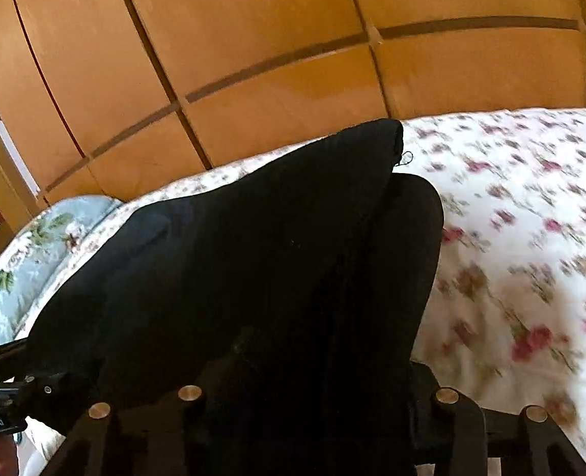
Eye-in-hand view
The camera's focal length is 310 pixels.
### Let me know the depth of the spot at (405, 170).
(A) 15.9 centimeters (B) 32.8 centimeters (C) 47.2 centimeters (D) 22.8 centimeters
B

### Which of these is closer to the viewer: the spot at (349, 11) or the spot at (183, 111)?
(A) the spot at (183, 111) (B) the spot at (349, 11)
B

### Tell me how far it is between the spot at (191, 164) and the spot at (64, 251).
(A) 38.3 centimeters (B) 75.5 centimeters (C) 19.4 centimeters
A

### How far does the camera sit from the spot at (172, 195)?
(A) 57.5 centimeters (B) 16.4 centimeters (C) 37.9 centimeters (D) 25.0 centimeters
A

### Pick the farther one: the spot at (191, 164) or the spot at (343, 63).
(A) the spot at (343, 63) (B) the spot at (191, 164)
B

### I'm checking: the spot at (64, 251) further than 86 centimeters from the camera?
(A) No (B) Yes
A

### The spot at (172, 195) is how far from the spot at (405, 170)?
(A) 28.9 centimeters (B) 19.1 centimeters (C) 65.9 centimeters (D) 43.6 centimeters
D

